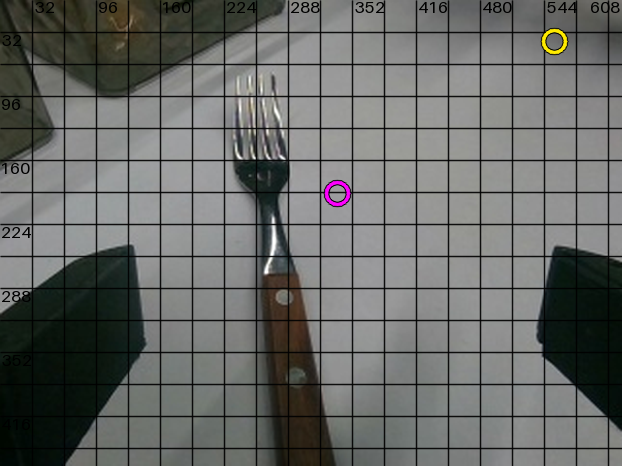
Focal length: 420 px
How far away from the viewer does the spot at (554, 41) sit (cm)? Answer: around 31.3 centimeters
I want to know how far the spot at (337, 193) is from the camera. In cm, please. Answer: around 18.5 centimeters
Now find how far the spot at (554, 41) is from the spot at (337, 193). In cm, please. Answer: around 24.5 centimeters
